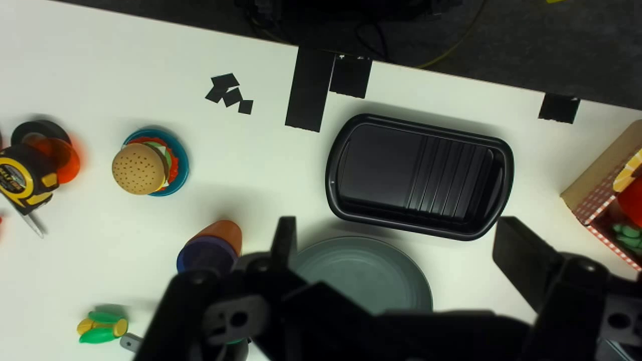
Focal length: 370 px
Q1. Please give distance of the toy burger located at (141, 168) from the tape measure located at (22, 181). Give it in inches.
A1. about 6.0 inches

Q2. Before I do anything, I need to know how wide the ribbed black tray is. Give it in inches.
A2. about 6.1 inches

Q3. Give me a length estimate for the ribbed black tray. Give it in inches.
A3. about 10.3 inches

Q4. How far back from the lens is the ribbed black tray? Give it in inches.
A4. about 20.9 inches

